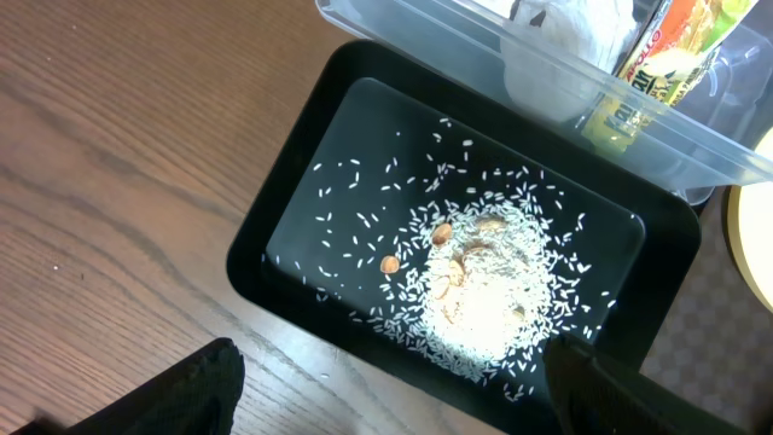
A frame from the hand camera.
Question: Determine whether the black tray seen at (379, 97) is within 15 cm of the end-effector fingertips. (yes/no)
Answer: no

